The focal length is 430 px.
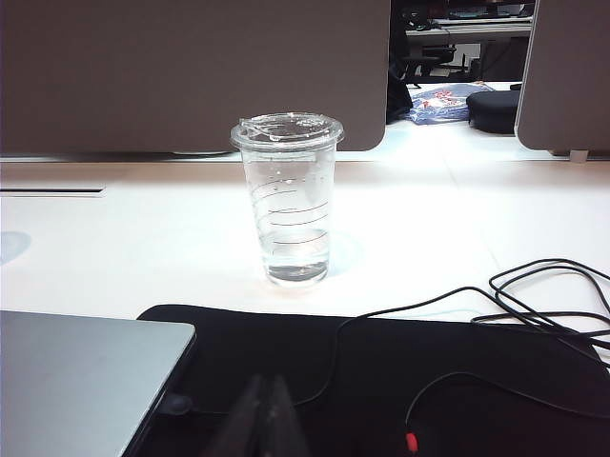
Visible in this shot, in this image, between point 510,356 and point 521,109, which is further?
point 521,109

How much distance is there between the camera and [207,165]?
745 mm

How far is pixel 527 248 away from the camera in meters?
0.463

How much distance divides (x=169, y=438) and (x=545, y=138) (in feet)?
2.223

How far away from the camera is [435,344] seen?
0.329 m

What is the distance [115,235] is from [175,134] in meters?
0.258

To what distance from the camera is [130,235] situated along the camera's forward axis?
1.713 feet

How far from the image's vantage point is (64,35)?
0.652 metres

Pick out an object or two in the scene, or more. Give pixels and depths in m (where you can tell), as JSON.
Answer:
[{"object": "tallest clear cup", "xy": [287, 195]}, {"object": "black mat", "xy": [400, 371], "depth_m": 0.305}]

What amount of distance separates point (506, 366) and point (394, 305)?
104 millimetres

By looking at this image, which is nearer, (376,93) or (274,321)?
(274,321)

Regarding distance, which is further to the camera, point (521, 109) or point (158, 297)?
point (521, 109)

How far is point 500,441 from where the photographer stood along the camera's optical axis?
254 millimetres

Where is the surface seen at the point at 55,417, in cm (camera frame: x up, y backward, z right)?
(-11.4, -26.0, -15.2)

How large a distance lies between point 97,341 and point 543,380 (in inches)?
12.39

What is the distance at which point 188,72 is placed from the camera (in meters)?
0.668

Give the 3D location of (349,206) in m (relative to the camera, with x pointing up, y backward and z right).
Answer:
(0.028, -0.575, 0.052)

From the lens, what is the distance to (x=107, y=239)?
51.4 cm
